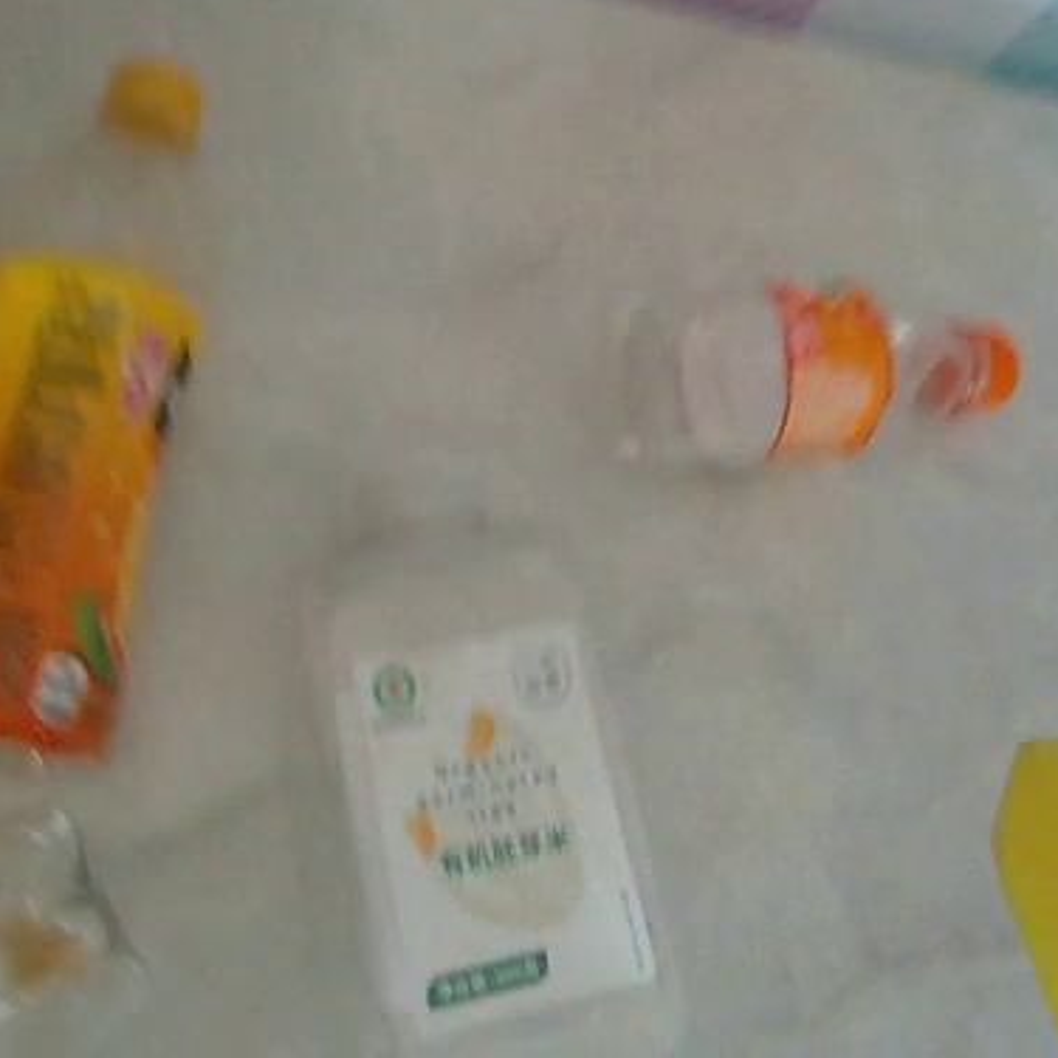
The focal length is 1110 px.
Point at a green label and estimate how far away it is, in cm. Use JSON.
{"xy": [526, 971], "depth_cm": 25.8}
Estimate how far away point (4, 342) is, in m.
0.285
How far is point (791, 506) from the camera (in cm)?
37.7
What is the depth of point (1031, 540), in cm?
39.1
